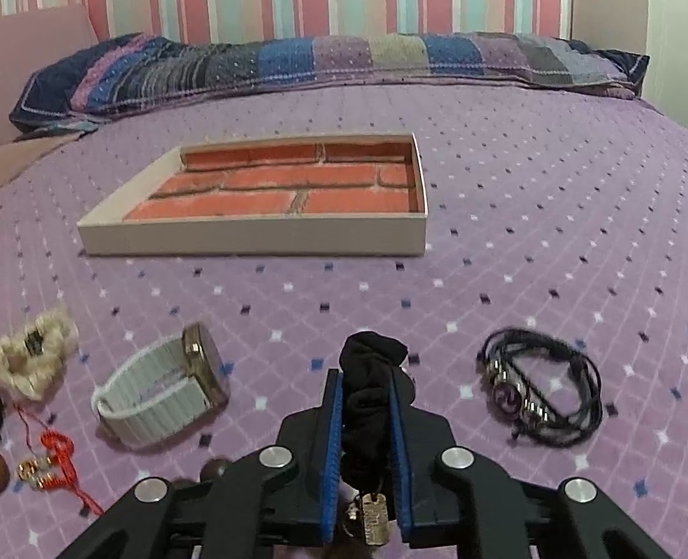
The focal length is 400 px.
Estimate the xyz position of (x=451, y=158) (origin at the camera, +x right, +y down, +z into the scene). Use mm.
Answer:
(137, -156, 489)

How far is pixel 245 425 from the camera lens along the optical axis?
187 mm

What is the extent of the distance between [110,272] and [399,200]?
0.28 metres

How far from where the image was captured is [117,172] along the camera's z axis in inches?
22.58

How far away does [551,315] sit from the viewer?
0.24m

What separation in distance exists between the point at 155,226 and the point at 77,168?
498 mm

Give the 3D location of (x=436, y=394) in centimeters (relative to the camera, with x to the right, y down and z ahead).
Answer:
(4.6, 5.8, 19.4)

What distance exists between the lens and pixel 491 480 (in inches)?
2.53

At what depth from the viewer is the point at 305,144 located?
0.50 metres

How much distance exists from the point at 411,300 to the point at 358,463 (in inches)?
6.58

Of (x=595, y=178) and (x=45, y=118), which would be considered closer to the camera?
(x=595, y=178)

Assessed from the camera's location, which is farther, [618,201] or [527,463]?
[618,201]

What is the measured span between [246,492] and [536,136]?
2.233 feet

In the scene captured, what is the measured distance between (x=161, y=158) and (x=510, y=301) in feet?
1.48

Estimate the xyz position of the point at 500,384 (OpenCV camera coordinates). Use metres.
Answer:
(0.076, 0.051, 0.180)

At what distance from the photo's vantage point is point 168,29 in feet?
4.74

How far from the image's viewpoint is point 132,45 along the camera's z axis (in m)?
1.29

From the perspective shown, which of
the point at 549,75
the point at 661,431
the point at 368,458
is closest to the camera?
the point at 368,458

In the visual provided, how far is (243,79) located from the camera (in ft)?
3.33

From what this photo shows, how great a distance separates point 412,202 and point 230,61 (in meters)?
0.96

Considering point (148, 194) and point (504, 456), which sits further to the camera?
point (148, 194)

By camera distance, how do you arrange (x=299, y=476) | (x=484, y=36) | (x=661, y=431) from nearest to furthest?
(x=299, y=476) → (x=661, y=431) → (x=484, y=36)

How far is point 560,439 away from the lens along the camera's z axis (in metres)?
0.16
